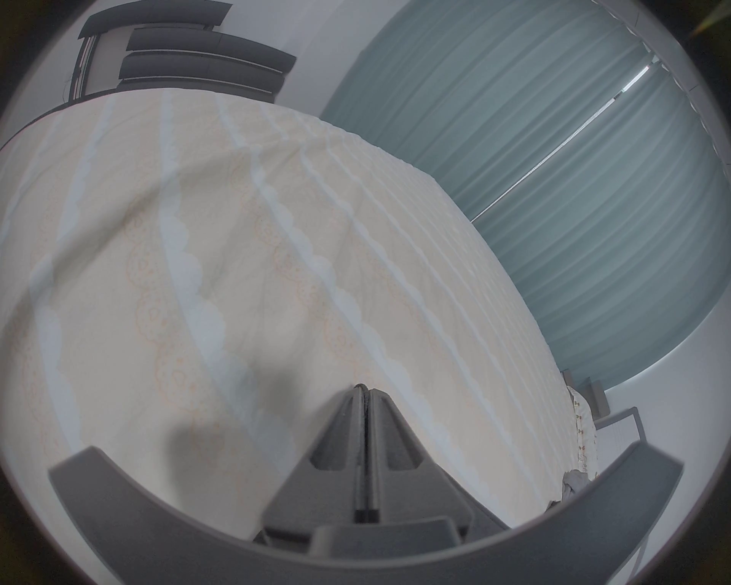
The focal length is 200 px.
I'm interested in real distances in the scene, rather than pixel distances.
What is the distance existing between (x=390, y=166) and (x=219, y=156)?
43.1 cm

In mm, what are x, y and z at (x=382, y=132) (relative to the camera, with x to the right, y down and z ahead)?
(137, -1184, 1217)

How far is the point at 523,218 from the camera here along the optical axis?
0.924 metres

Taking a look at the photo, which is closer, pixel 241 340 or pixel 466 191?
pixel 241 340

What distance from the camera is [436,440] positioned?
0.108 metres

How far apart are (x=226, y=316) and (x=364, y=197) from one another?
20.8 centimetres

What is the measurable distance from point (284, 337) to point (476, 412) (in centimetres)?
17.5

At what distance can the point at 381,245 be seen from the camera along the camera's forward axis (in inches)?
7.47

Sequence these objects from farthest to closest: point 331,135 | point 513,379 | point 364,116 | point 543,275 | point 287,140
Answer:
point 364,116
point 543,275
point 331,135
point 513,379
point 287,140

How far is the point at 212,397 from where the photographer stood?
59mm

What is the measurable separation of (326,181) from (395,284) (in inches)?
5.26

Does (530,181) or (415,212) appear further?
(530,181)

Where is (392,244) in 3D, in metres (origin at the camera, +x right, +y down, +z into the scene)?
(0.030, -0.050, 0.206)

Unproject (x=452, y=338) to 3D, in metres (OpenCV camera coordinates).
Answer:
(0.088, 0.047, 0.183)

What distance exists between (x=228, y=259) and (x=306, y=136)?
0.848 feet

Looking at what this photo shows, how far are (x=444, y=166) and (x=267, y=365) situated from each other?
1.423 m

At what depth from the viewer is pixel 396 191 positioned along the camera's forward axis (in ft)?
1.091

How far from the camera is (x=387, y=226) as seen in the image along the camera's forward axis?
22.3 centimetres

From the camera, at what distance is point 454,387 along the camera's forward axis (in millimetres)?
147

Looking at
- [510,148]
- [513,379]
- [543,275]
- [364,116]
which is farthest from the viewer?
[364,116]

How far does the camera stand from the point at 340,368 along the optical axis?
0.100m

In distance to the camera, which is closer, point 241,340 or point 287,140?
point 241,340

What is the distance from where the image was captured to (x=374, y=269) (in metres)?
0.163
